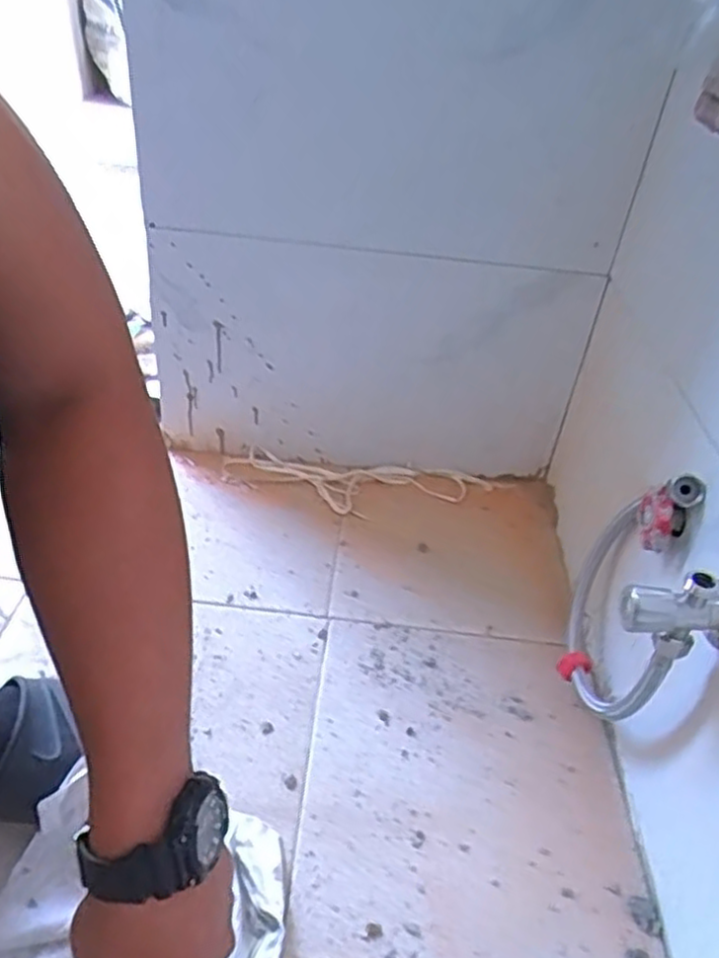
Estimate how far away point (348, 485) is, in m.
0.85
